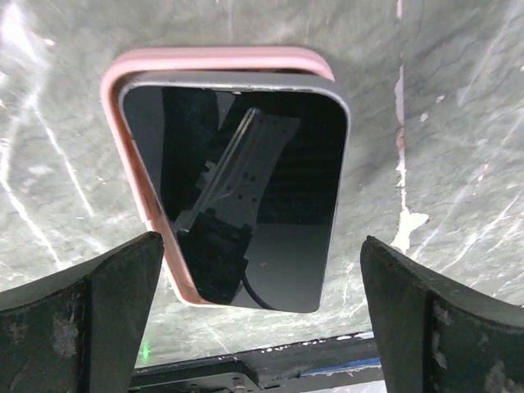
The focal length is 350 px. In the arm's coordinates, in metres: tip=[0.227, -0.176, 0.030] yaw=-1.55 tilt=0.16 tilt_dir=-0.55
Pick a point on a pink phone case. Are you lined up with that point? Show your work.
Pink phone case: at (264, 59)
Spot straight below the gripper: (260, 231)
Error right in the picture ≈ 0.003 m
Error up in the picture ≈ 0.072 m
Picture right, in the arm's axes = (cos(yaw), sin(yaw)) = (cos(-1.55), sin(-1.55)) = (0.021, -1.000)
Picture up, in the arm's axes = (-sin(yaw), cos(yaw)) = (1.000, 0.021)
Move = error right × picture right + error up × picture up = 0.003 × (0.021, -1.000) + 0.072 × (1.000, 0.021) = (0.072, -0.001) m
New position = tip + move = (0.227, -0.176) + (0.072, -0.001) = (0.299, -0.177) m
Distance to move = √(0.072² + (-0.001)²) = 0.072 m
Lined up (within 0.02 m)? 0.072 ≥ 0.02, so no
